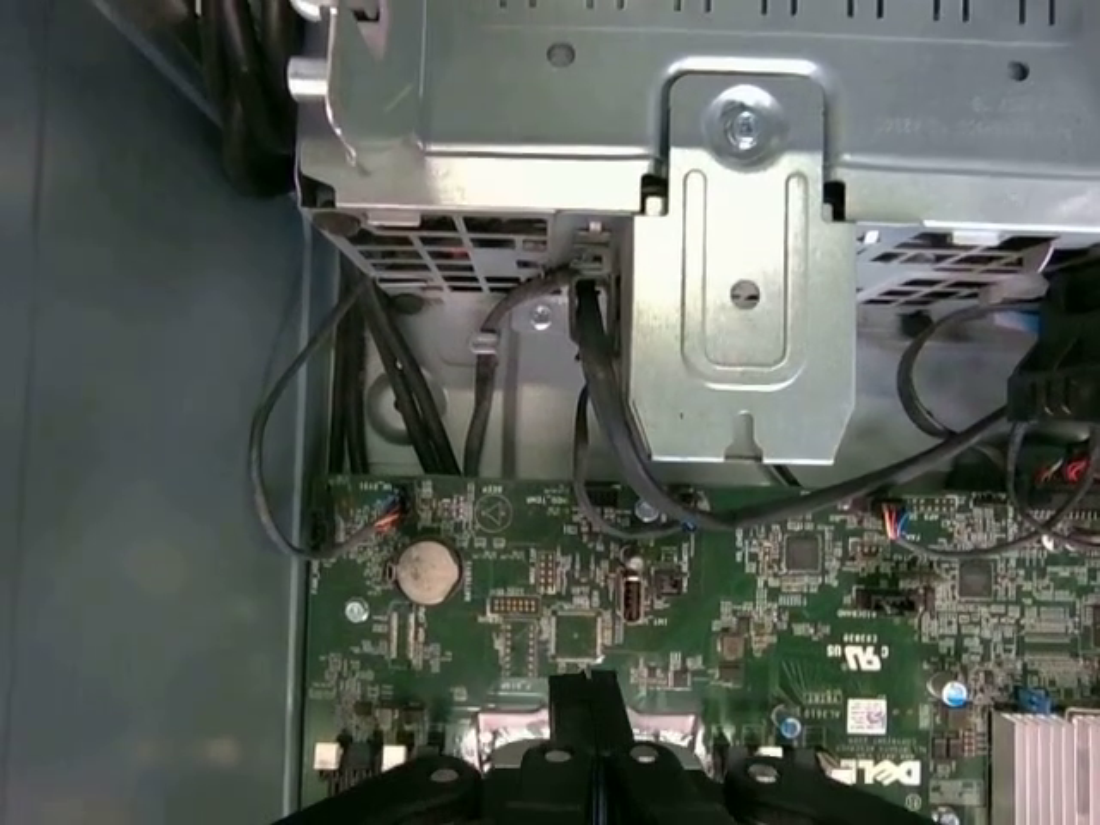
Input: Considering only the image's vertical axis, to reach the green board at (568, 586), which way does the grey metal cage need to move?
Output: Down.
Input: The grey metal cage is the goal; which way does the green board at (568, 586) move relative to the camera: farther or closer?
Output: Closer.
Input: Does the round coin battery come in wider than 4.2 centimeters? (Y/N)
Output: N.
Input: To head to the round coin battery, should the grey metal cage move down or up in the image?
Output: Down.
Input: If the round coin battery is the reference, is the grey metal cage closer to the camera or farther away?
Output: Closer.
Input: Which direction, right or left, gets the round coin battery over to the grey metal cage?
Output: Right.
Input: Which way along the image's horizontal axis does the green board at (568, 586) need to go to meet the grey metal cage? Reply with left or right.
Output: Right.
